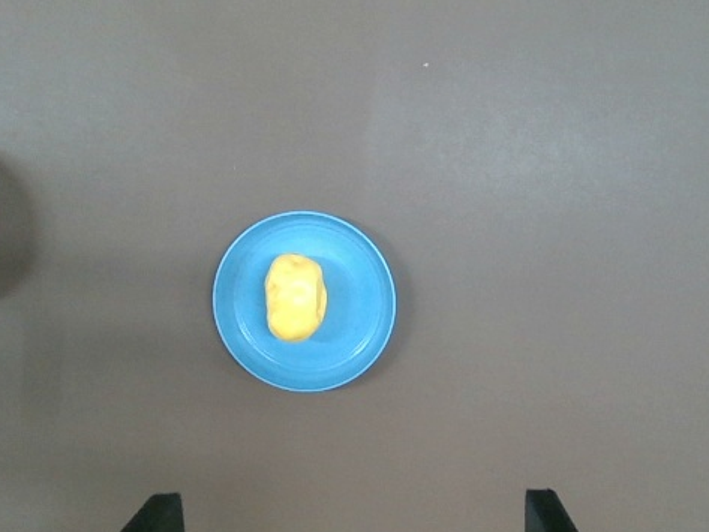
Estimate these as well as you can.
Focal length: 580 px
The spot at pixel (597, 191) — depth?
a) 61.4 cm
b) 91.7 cm
c) 136.9 cm
a
The spot at pixel (252, 218) — depth?
a) 438.5 cm
b) 232.3 cm
c) 65.2 cm
d) 123.1 cm
c
The spot at pixel (700, 231) — depth?
a) 127.9 cm
b) 60.9 cm
c) 29.0 cm
d) 268.6 cm
b
